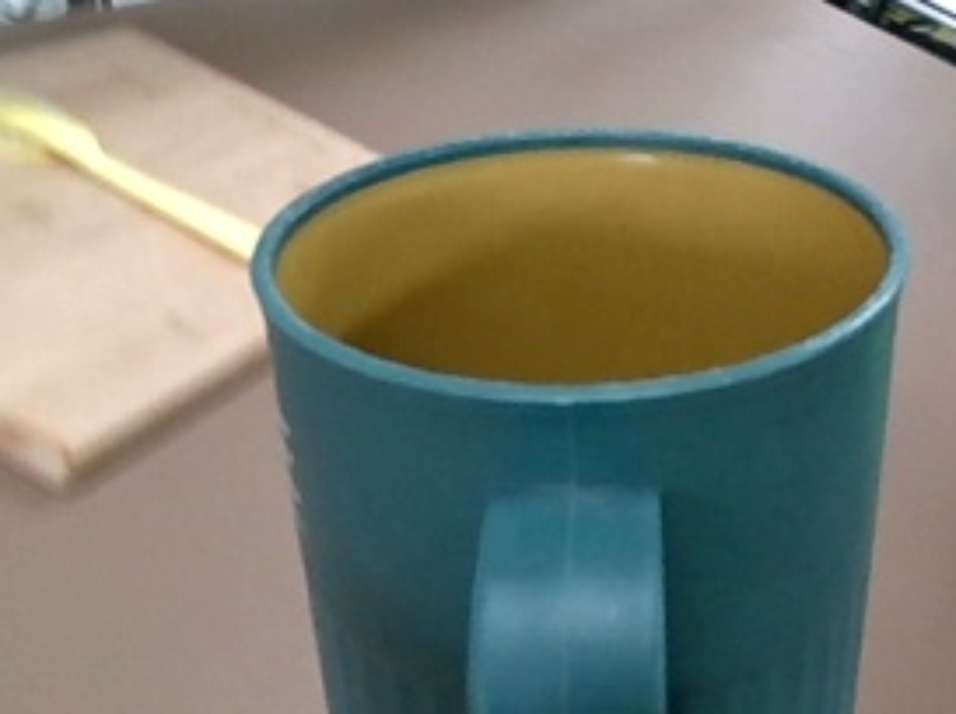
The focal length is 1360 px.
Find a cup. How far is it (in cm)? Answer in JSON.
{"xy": [625, 523], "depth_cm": 13.4}
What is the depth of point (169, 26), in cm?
85.6
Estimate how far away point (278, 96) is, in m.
0.83
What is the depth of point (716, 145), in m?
0.20
